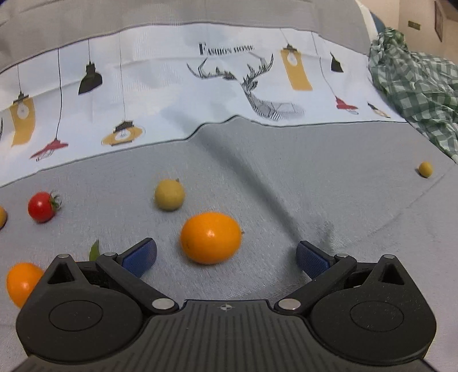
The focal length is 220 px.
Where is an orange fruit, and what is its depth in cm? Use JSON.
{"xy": [210, 237], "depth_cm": 12.7}
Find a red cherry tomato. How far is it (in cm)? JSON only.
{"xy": [43, 204], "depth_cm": 14.7}
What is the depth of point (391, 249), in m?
0.14
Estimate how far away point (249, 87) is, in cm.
37.0
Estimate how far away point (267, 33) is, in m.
0.40
